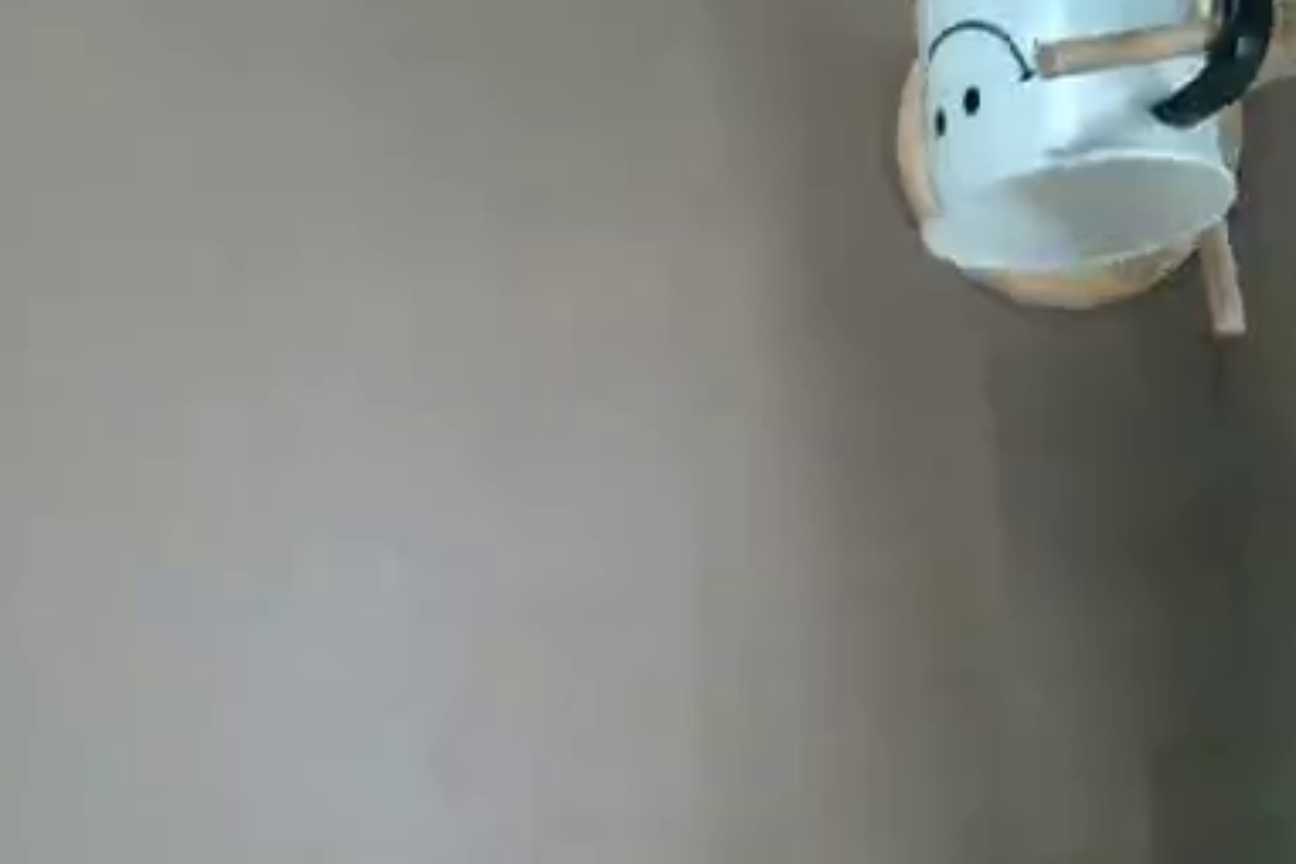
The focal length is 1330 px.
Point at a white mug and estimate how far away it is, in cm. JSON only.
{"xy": [1056, 171], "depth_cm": 38.3}
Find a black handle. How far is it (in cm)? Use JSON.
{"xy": [1236, 52], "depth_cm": 35.7}
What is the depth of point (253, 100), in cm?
58.6
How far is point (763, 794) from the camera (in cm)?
62.1
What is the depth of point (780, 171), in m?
0.591
